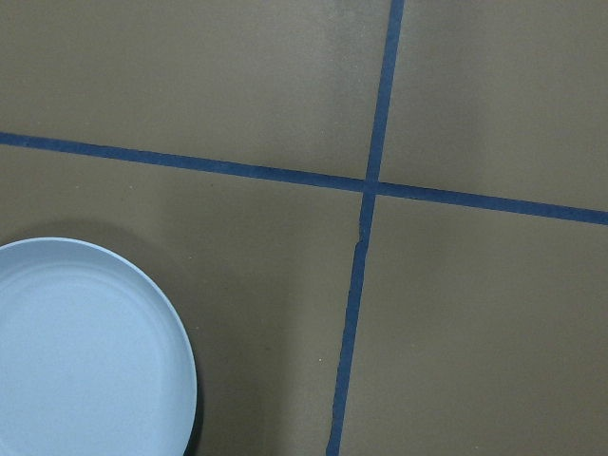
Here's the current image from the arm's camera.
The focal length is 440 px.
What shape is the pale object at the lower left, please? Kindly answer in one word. Round
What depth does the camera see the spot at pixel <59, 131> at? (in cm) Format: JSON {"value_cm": 36.5}
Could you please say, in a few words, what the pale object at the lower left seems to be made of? Smooth plastic or ceramic
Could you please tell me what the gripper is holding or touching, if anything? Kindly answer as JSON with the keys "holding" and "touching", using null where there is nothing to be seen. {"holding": null, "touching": null}
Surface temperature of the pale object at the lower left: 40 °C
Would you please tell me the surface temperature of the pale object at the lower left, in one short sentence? Its surface temperature is 40 °C.
